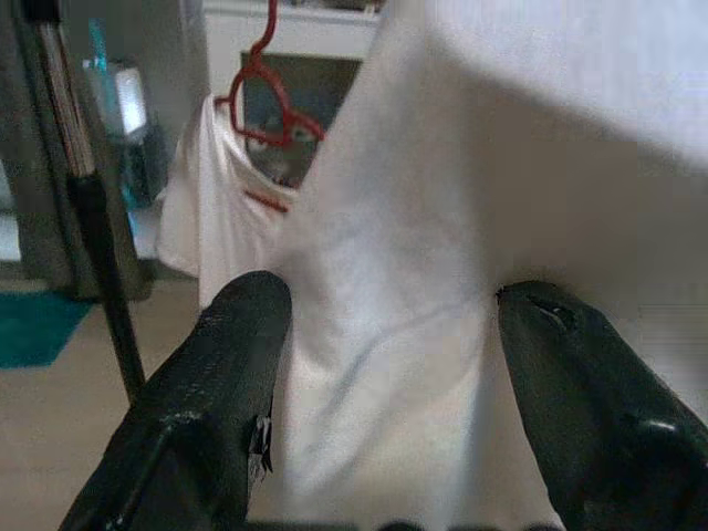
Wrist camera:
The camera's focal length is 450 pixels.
Relative to the camera, the point at [387, 324] sits at a depth of 10.3 centimetres.
The estimated depth of the point at [404, 372] from the camera is 10.8 centimetres.
Looking through the camera, the point at [353, 471] is about 11.2 centimetres away.
In the comparison between the point at [373, 80] and the point at [460, 279], the closer to the camera is the point at [373, 80].
The estimated depth of the point at [532, 428] from the camera is 8.1 centimetres.
The camera is separated from the point at [572, 238] by 8.6 centimetres.
In the real scene, the point at [353, 471] and the point at [387, 324] are separated by 4.0 centimetres, point to point.
